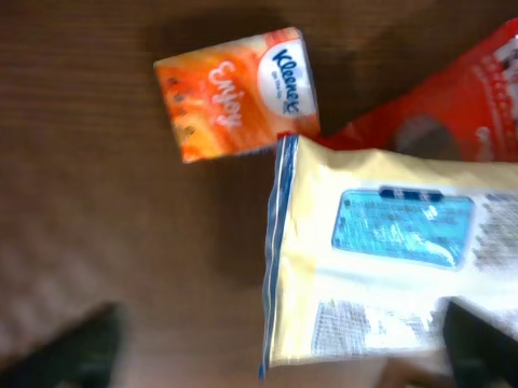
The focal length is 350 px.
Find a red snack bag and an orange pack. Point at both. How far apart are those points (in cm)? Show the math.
Red snack bag: pixel (490, 112), depth ≈ 17.0 cm
Orange pack: pixel (235, 84), depth ≈ 17.4 cm
Gap in the image plane ≈ 12.6 cm
Depth gap = 17.4 − 17.0 = 0.4 cm
Straight-line distance = √(gap in the image plane² + depth gap²) = √(12.6² + 0.4²) = 12.6 cm
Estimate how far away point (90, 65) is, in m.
0.20
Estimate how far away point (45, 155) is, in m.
0.21
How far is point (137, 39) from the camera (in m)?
0.19
